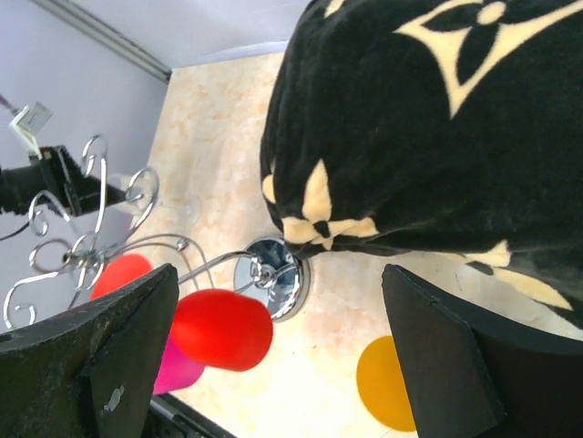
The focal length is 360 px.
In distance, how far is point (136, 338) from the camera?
0.106 m

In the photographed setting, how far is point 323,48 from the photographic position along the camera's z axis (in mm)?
394

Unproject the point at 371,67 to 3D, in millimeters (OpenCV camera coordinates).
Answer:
(79, -153, 353)

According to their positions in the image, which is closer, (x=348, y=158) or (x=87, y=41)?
(x=348, y=158)

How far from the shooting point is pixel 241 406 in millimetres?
597

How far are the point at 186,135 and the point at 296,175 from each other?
480 millimetres

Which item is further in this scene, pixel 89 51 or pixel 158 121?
pixel 158 121

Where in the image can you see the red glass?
(220, 329)

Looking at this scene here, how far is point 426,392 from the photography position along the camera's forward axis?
10.5cm

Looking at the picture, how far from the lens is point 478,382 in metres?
0.077

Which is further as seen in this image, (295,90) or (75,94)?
(75,94)

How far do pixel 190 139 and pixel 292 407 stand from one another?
1.907ft

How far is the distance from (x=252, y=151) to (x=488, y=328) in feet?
2.113

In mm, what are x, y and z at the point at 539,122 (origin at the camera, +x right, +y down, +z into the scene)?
(187, -74, 265)

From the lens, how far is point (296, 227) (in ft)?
1.554

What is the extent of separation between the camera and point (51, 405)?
6.8 cm

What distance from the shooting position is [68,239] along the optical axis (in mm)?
798

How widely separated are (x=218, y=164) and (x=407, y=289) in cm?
66.1
